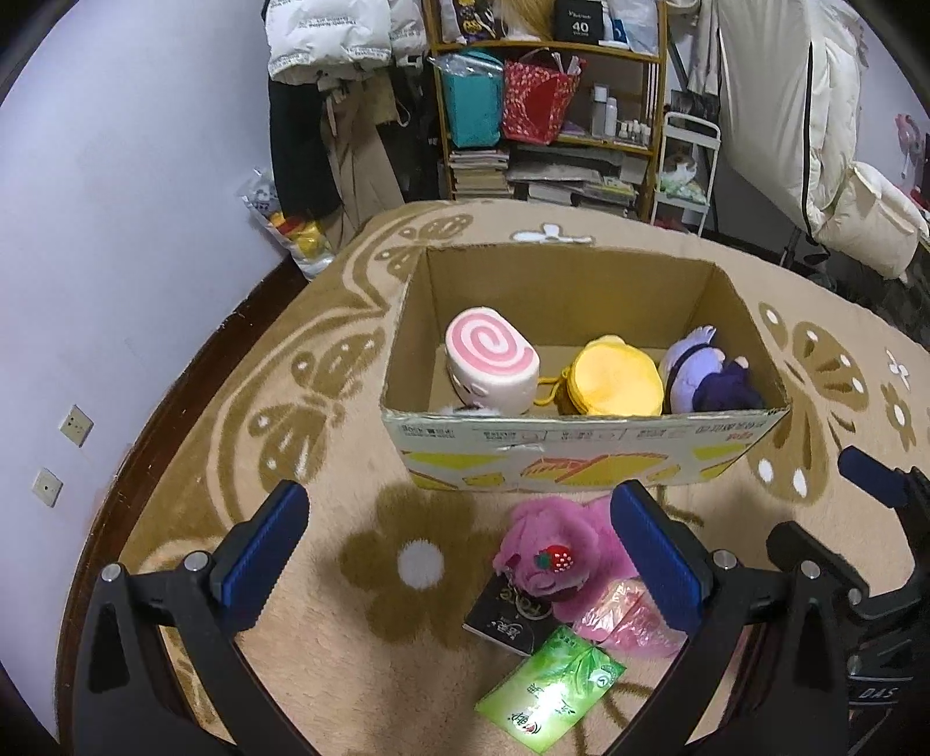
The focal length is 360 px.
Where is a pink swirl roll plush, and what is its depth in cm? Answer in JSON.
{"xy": [492, 363], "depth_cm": 24.6}
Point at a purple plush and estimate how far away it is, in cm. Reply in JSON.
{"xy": [708, 378], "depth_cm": 20.9}
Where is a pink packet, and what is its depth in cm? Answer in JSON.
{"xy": [627, 619], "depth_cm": 16.6}
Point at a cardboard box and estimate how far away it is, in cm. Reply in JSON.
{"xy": [581, 460], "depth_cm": 19.5}
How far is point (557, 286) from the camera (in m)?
0.270
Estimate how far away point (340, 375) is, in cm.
34.1
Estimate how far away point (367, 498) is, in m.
0.249
